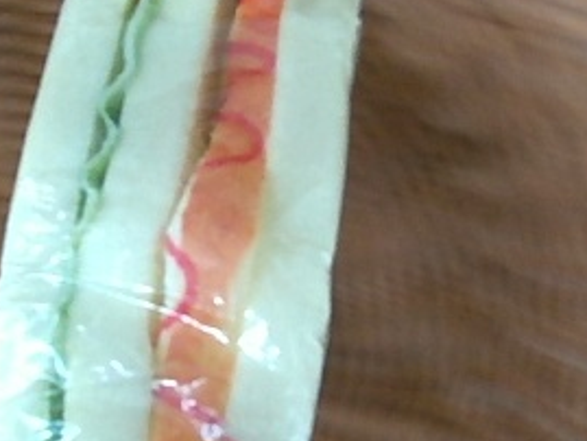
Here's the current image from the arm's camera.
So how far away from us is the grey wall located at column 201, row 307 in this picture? This photo doesn't show any grey wall.
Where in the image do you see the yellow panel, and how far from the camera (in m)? This photo doesn't show any yellow panel.
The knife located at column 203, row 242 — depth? I'd need a view that shows the knife, and this one doesn't.
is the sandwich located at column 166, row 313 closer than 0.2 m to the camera yes
